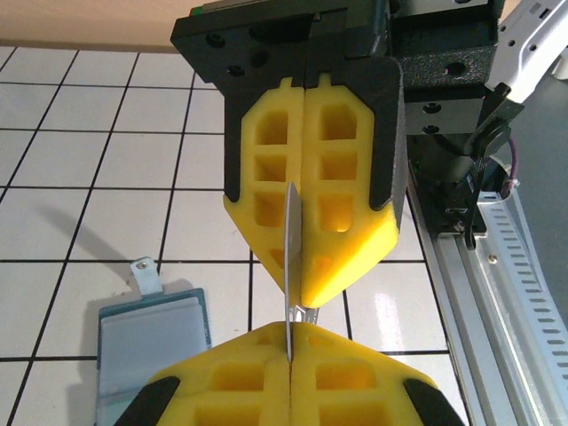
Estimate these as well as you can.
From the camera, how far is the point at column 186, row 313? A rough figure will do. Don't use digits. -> thirty-four centimetres
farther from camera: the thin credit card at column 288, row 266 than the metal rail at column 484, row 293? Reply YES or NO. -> NO
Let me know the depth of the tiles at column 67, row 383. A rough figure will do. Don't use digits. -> thirty-one centimetres
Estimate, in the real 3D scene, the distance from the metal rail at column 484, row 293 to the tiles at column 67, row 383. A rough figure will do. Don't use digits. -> forty-three centimetres
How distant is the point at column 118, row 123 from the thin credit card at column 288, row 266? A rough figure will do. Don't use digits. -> forty-nine centimetres
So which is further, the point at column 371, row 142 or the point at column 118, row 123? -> the point at column 118, row 123
